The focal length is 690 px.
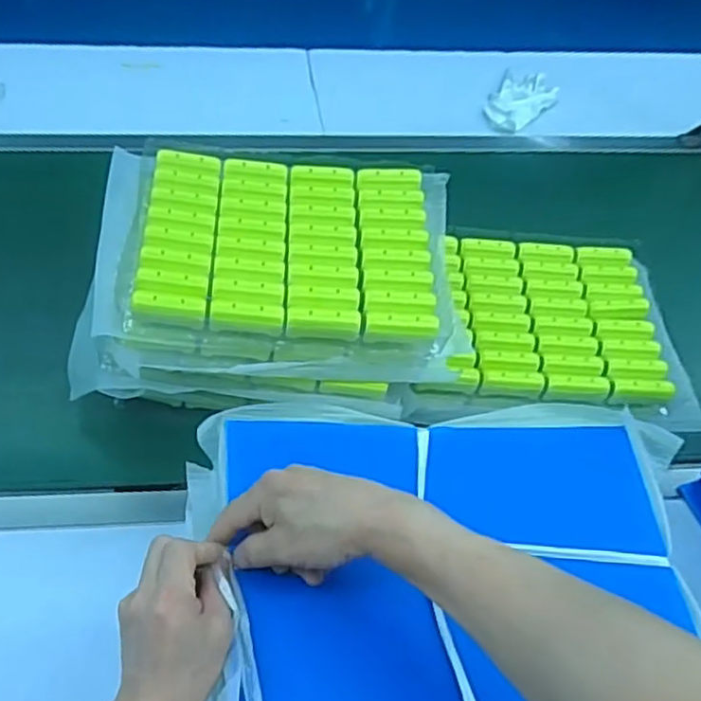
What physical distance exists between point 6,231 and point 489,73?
3.105 ft

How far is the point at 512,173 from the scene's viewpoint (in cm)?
115.2

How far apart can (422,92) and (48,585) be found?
3.565ft

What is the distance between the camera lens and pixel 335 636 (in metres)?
0.473

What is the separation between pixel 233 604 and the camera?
44.4 centimetres

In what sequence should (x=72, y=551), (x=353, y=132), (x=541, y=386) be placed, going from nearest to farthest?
(x=72, y=551) < (x=541, y=386) < (x=353, y=132)

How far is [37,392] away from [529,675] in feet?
2.333

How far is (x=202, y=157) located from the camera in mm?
853

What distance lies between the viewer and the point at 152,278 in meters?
0.716

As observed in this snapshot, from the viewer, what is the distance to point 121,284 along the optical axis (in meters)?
0.717

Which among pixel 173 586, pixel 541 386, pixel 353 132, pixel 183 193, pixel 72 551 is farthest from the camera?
pixel 353 132

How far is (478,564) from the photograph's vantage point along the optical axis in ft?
1.296

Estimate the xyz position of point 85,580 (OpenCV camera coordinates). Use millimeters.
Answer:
(-290, 251, 691)

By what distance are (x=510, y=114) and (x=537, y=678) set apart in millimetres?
1169

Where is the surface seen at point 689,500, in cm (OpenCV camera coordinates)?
(41.3, 19.5, 92.0)

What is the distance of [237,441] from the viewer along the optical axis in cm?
54.3

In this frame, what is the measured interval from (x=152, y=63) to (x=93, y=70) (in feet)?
0.345

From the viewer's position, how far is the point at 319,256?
2.594ft

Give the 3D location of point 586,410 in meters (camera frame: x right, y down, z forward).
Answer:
(0.199, 0.057, 0.639)

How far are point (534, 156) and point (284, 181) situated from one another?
0.462 metres

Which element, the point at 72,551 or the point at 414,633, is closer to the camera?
the point at 414,633

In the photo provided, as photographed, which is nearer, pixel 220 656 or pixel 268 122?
pixel 220 656
